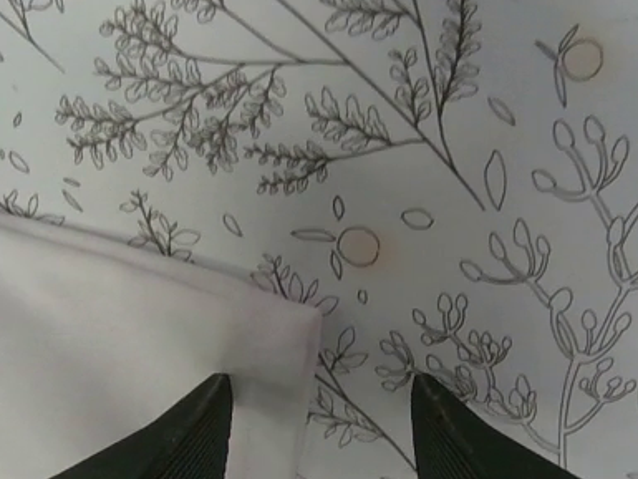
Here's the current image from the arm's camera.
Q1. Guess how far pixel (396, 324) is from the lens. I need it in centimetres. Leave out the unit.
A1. 14.4

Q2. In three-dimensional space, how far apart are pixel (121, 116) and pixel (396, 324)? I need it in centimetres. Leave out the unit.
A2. 7.3

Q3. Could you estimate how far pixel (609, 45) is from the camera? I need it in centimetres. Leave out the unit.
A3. 11.5

